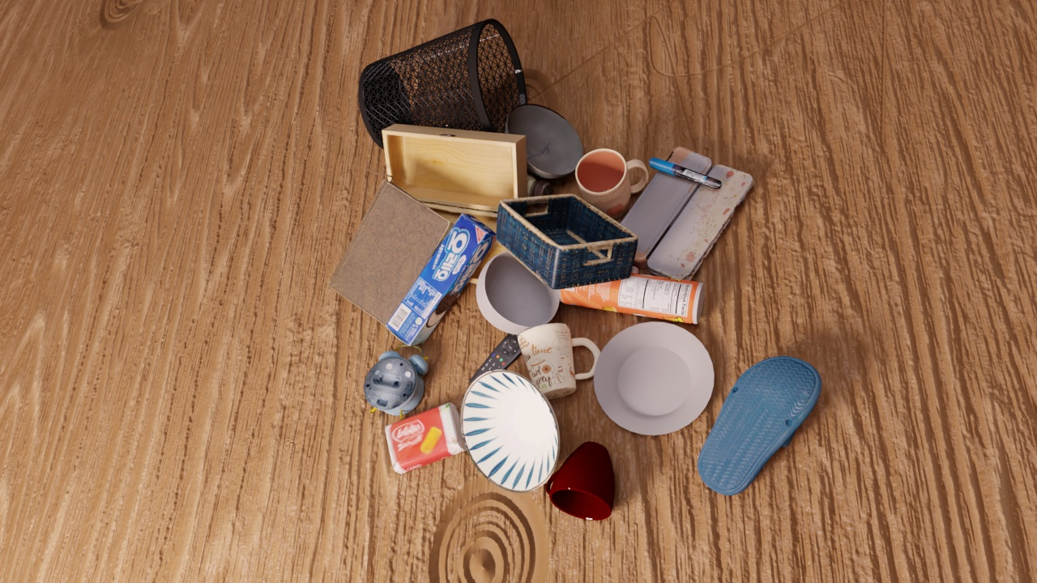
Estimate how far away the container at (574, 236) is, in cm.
112.9
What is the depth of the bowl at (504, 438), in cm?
107.3
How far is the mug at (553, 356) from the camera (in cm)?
112.3
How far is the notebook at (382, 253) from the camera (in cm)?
124.7
